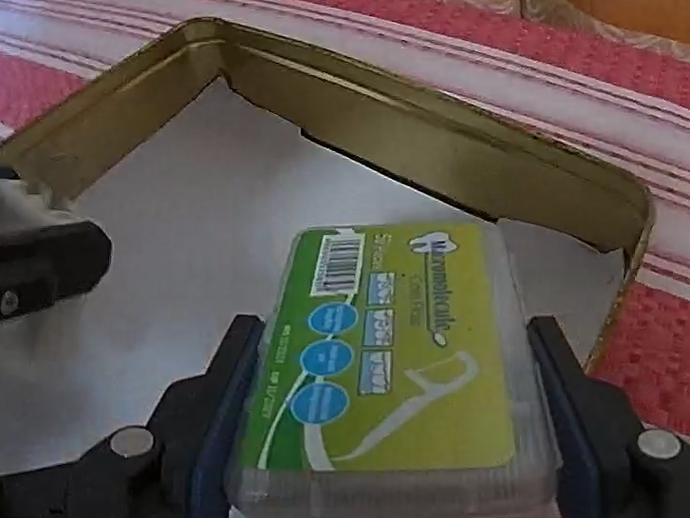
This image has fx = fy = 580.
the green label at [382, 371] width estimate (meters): 0.04
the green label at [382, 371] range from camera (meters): 0.10
